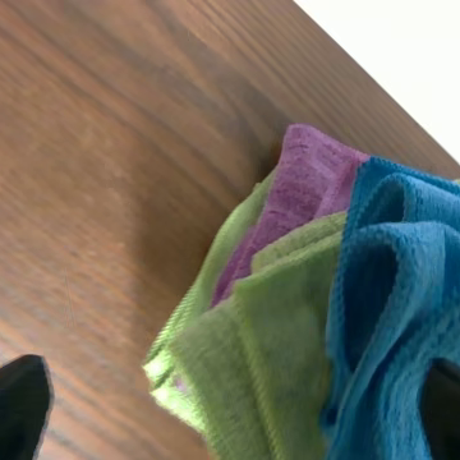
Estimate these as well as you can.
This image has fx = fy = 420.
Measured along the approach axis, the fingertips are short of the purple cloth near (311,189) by 13.7 cm.
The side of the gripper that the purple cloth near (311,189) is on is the right.
